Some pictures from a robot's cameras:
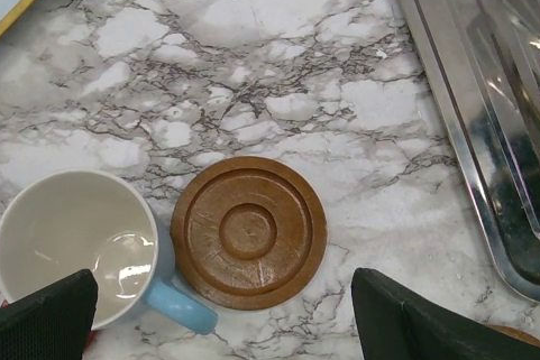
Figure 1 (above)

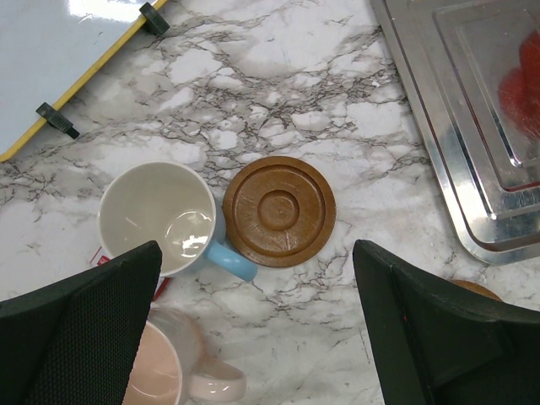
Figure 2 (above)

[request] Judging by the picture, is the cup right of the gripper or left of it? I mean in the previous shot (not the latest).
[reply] Left.
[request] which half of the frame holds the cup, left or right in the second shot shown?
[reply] Left.
